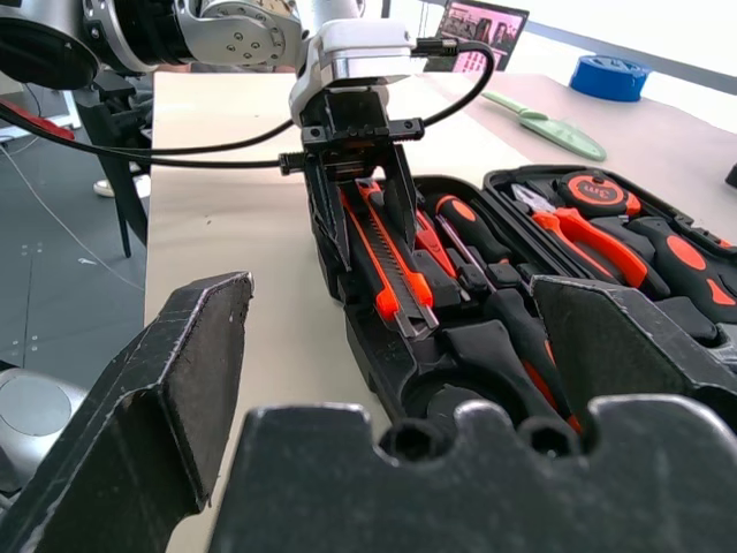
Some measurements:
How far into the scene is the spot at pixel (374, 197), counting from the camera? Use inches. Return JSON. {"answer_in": 11.5}
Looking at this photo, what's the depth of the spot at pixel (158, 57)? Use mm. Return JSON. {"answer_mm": 312}
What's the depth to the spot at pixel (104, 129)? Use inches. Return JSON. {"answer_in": 35.2}
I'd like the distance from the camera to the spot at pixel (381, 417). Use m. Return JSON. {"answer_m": 0.226}
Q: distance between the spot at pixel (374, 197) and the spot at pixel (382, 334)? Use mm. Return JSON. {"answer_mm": 98}
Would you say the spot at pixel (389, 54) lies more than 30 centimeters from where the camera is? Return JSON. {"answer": false}
